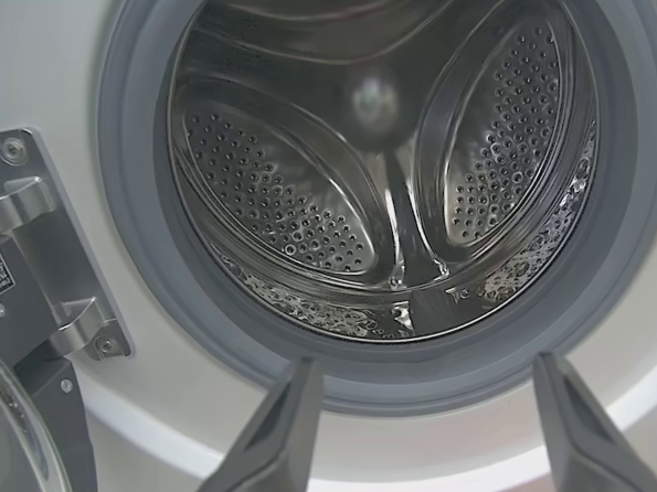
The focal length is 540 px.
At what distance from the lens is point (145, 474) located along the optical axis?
387 millimetres

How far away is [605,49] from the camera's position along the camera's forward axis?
0.298 m

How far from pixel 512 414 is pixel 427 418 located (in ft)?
0.206

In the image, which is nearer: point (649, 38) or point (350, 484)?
point (649, 38)

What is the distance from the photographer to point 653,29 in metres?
0.266

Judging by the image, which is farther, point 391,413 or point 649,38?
point 391,413

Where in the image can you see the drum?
(387,132)

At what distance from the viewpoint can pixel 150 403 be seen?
0.360 metres

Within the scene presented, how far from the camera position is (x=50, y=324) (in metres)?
0.296

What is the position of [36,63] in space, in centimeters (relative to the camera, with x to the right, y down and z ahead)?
(-13.5, -8.4, 28.6)

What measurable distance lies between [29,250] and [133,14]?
0.135 meters

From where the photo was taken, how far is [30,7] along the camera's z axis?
27.7cm

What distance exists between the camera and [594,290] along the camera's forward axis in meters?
0.321

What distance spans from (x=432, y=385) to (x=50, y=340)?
0.227 metres

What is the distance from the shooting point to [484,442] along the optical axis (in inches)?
14.74

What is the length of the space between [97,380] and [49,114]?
0.518 feet

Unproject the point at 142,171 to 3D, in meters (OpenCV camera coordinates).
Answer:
(-0.096, -0.038, 0.311)
